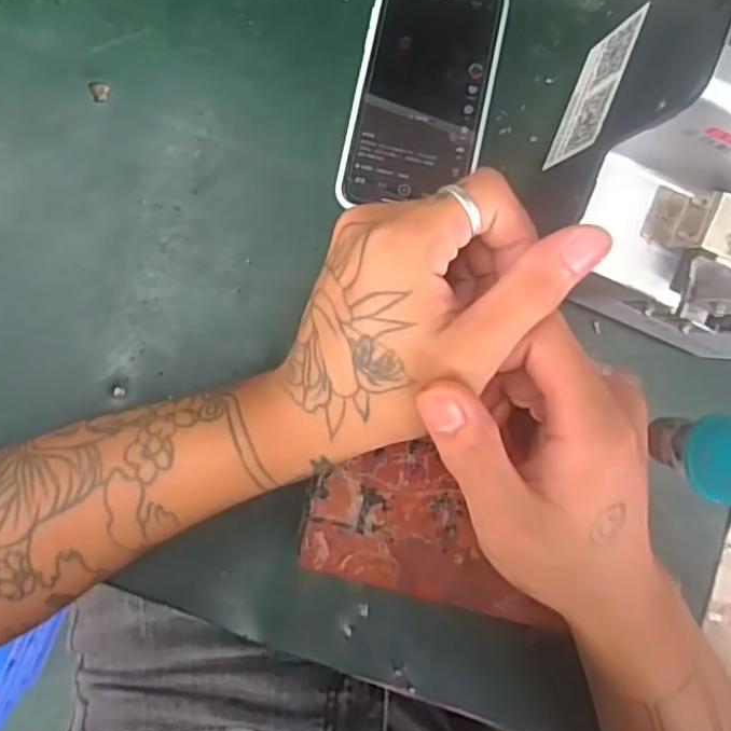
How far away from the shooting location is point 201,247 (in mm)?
352

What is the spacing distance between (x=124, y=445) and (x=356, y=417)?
9.9 cm

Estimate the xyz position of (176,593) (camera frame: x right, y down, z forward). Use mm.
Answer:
(-98, 112, 355)

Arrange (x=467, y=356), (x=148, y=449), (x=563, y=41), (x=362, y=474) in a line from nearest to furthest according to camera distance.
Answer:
(x=467, y=356) → (x=148, y=449) → (x=362, y=474) → (x=563, y=41)

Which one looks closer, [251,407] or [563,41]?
[251,407]

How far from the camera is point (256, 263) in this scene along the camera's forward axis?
0.359 meters

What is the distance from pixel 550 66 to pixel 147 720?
499mm

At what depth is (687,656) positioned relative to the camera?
0.315 metres

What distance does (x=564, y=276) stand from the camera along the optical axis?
246 millimetres

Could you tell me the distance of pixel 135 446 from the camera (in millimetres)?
279

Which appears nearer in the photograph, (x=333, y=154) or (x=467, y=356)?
(x=467, y=356)

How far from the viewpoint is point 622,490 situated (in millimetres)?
265

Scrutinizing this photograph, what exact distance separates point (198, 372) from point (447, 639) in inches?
7.56

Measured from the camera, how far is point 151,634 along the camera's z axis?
49.8cm

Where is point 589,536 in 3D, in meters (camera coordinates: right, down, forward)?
(0.080, 0.059, 0.266)

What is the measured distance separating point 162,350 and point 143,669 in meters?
0.263

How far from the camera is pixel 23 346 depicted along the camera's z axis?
345mm

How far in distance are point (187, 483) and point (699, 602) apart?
0.961ft

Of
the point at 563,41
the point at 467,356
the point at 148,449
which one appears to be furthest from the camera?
the point at 563,41

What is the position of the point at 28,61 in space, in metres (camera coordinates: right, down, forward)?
(-0.185, -0.166, 0.331)

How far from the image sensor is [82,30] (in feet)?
1.099

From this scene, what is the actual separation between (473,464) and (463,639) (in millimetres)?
170

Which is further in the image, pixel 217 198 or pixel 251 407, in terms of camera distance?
pixel 217 198
